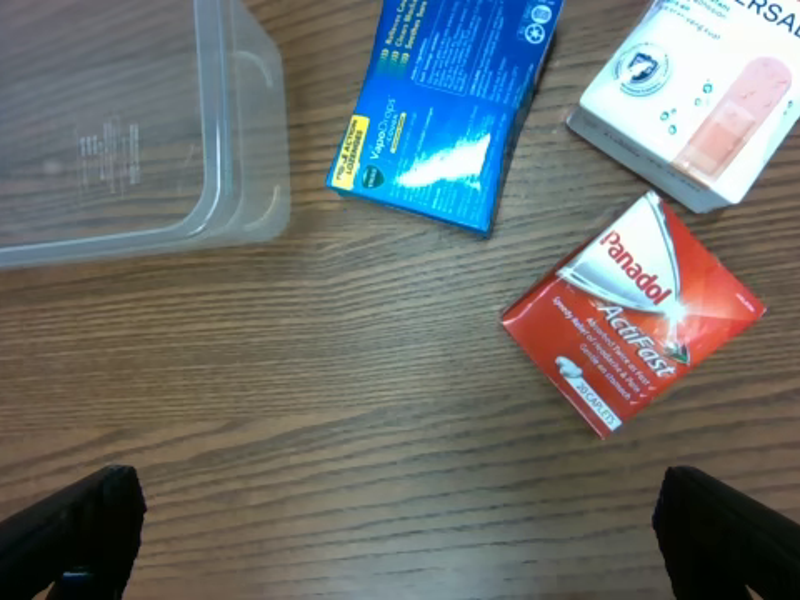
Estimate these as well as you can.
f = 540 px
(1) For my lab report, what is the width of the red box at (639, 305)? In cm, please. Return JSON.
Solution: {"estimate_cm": 8.5}
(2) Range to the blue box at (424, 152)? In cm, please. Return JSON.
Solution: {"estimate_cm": 24.8}
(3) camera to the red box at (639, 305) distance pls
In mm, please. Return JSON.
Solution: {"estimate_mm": 234}
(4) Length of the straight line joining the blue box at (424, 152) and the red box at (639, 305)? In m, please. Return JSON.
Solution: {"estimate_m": 0.117}
